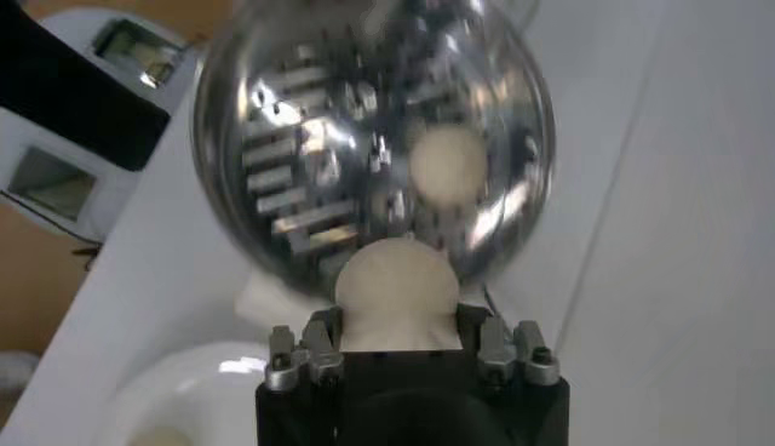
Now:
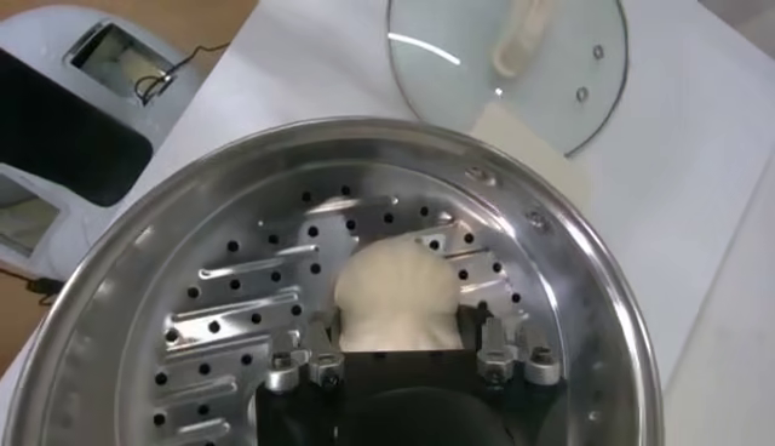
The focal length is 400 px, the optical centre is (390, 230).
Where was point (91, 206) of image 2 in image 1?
[121, 171]
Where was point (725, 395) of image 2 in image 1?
[650, 214]
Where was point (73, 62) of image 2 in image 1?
[96, 53]
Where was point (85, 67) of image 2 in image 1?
[106, 57]
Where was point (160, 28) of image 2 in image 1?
[162, 23]
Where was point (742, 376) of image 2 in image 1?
[661, 199]
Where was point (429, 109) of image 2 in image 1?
hidden
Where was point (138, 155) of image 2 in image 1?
[160, 125]
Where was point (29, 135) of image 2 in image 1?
[75, 105]
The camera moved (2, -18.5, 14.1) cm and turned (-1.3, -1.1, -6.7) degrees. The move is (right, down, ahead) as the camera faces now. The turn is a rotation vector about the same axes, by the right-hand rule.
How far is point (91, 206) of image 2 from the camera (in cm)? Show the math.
In image 1: (121, 171)
Lens distortion: small
Without the rotation = (121, 171) rotated by (1.3, 1.1, 6.7) degrees = (140, 132)
Shift in y = 132 − 206 = -74 px
Pixels from centre = 132 − 230 = -98 px
Depth = (focal length × move down − pixels from centre × move ahead) ÷ shift = (400 × (-18.5) − (-98) × 14.1) ÷ (-74) = (-7400 − (-1381.8)) ÷ (-74) = -6018.2 ÷ (-74) = 81.3 cm
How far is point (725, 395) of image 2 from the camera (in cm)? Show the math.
In image 1: (650, 214)
Lens distortion: small
Without the rotation = (650, 214) rotated by (1.3, 1.1, 6.7) degrees = (662, 236)
Shift in y = 236 − 395 = -159 px
Pixels from centre = 236 − 230 = 6 px
Depth = (focal length × move down − pixels from centre × move ahead) ÷ shift = (400 × (-18.5) − 6 × 14.1) ÷ (-159) = (-7400 − 84.6) ÷ (-159) = -7484.6 ÷ (-159) = 47.1 cm
